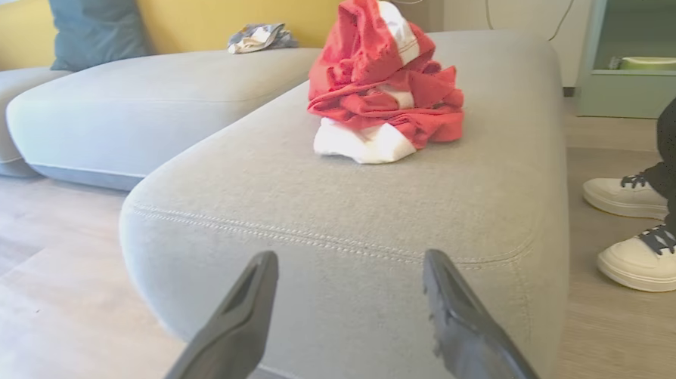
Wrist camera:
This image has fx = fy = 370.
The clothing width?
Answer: 0.18 m
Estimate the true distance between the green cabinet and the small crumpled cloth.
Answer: 1.38 m
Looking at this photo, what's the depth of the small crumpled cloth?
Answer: 1.12 m
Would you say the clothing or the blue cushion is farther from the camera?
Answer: the blue cushion
